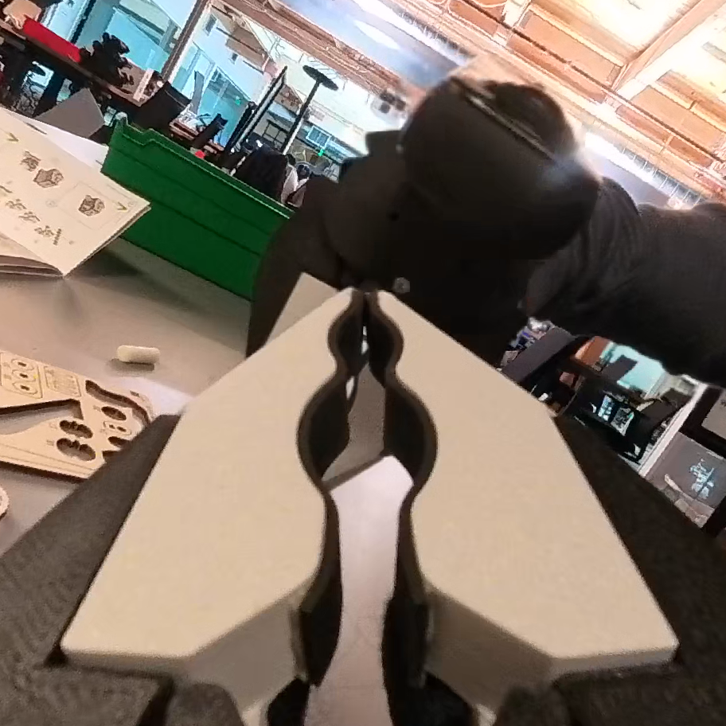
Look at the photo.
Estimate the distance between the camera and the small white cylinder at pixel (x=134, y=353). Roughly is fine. 37 cm
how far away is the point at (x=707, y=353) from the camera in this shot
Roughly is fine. 35 cm
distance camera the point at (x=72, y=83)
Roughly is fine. 490 cm
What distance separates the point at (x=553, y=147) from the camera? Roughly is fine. 13 cm
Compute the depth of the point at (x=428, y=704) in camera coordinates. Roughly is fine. 21 cm
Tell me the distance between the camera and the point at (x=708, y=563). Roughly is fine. 7 cm
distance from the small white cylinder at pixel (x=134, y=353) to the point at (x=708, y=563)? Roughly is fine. 34 cm
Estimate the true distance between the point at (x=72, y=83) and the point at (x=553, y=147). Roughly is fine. 565 cm
